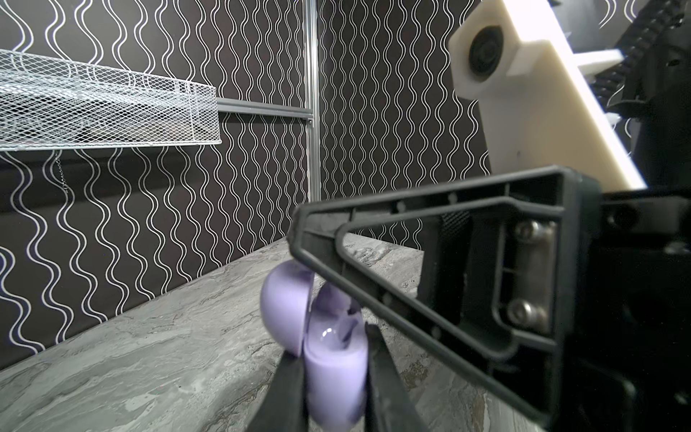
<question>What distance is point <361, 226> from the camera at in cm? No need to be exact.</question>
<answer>7 cm.</answer>
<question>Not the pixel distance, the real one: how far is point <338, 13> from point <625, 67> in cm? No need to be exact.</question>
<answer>88 cm.</answer>
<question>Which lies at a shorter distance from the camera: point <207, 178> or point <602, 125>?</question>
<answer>Point <602, 125>.</answer>
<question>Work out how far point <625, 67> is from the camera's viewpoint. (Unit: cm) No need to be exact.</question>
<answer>10 cm.</answer>
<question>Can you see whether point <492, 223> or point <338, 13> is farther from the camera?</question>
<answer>Point <338, 13>.</answer>
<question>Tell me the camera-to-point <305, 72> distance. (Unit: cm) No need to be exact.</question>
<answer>88 cm.</answer>
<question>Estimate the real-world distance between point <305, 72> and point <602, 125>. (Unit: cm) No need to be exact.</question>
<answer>93 cm.</answer>
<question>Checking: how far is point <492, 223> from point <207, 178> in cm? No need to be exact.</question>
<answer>69 cm.</answer>
